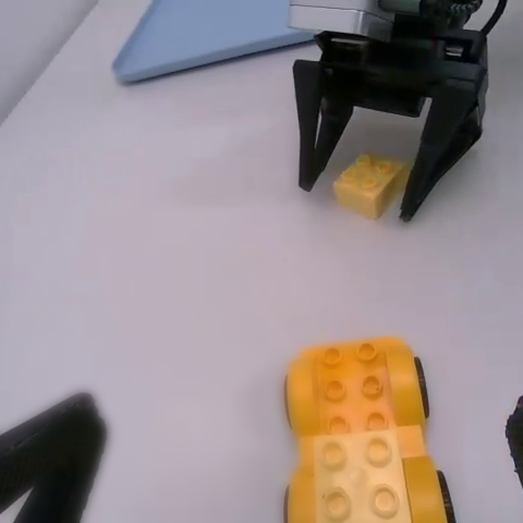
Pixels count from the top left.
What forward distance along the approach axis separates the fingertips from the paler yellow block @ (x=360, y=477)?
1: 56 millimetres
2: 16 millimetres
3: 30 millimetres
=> 3
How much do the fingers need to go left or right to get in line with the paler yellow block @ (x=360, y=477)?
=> 20 millimetres to the right
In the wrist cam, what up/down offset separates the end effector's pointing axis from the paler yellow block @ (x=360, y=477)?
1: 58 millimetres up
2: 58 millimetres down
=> 2
